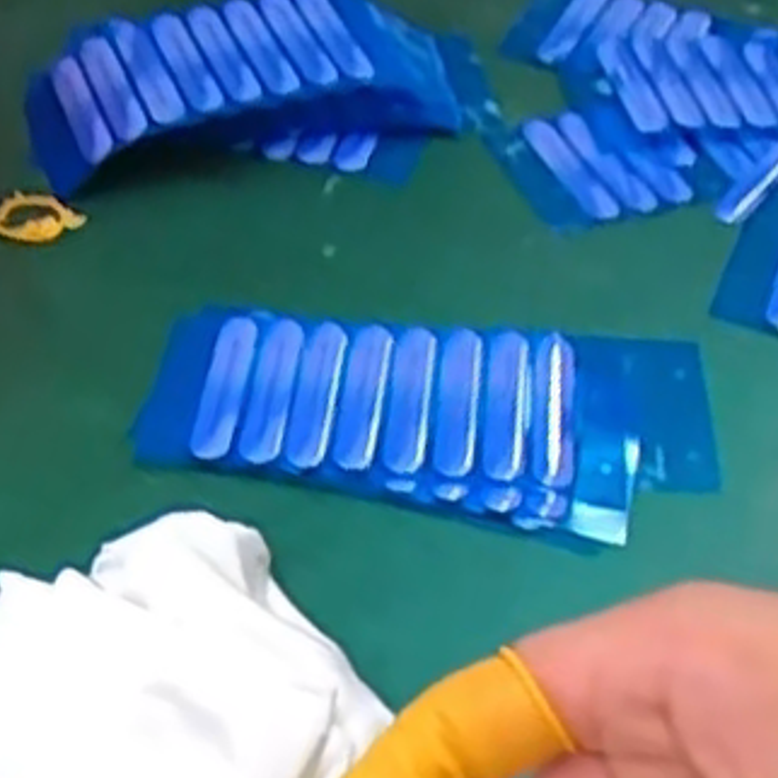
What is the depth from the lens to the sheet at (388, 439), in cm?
37.1
